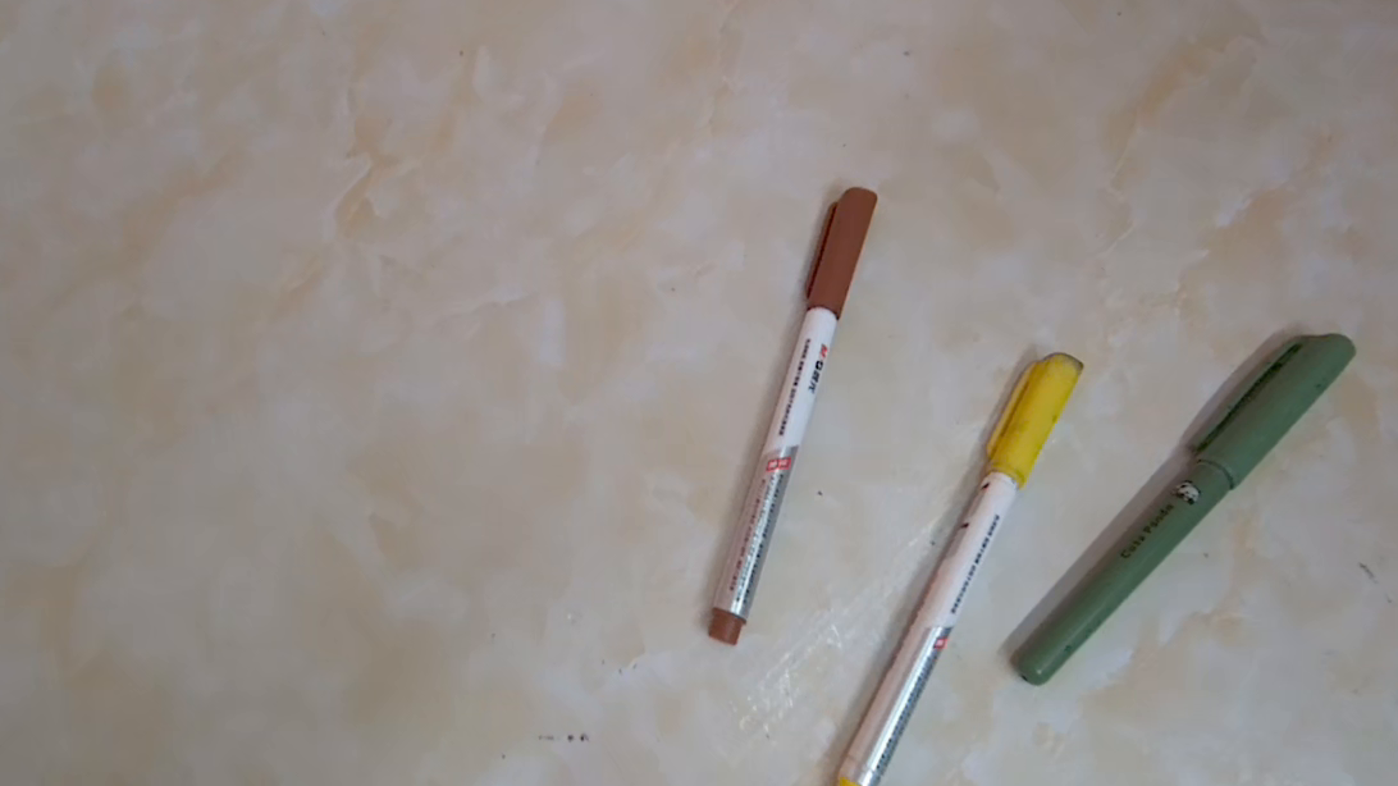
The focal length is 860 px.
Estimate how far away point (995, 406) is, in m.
0.271
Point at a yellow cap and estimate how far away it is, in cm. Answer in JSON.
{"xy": [1049, 379], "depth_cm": 26.0}
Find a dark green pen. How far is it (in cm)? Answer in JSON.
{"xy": [1288, 384], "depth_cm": 25.7}
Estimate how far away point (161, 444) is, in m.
0.275
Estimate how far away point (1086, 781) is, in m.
0.243
